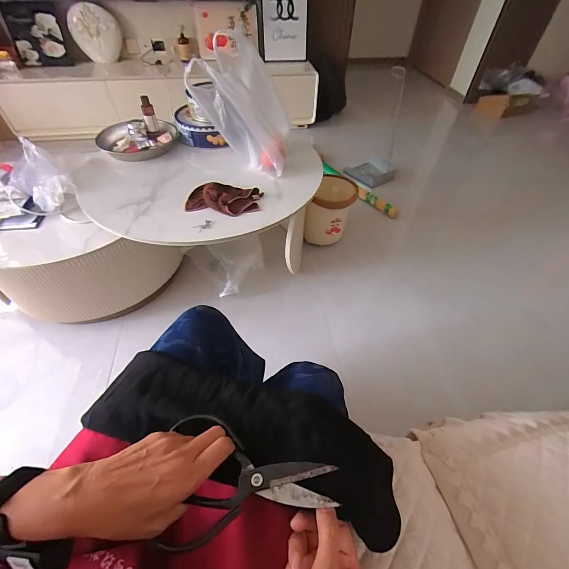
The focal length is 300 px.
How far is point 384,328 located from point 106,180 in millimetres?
1119

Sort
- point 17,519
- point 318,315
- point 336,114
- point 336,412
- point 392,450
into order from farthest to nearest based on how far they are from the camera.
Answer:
point 336,114 > point 318,315 > point 392,450 > point 336,412 > point 17,519

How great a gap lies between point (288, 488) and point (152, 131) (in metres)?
1.25

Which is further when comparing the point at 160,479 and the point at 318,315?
the point at 318,315

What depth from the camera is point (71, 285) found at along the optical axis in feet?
3.07

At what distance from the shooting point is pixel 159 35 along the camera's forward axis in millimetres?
1831

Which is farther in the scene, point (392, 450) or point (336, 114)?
point (336, 114)

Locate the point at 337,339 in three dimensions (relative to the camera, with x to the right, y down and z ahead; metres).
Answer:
(0.203, 0.209, 1.128)

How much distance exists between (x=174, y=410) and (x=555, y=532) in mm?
530

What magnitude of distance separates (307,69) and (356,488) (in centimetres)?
233.0

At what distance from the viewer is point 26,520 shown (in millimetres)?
252

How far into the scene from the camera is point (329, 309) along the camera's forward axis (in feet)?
3.83

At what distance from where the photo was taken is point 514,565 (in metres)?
0.38

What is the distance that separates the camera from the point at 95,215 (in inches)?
32.77

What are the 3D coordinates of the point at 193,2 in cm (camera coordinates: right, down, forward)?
(-52.2, -162.1, 172.5)

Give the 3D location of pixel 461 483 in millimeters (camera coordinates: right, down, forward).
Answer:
(271, 303, 449)

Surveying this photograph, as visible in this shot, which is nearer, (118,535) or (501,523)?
(118,535)

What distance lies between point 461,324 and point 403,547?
1.04m

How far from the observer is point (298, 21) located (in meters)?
1.96

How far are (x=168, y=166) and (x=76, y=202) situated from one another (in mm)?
315

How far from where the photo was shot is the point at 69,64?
1762 mm

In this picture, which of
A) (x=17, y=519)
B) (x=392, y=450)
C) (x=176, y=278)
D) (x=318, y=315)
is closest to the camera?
(x=17, y=519)

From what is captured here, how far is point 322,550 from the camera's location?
10.94 inches
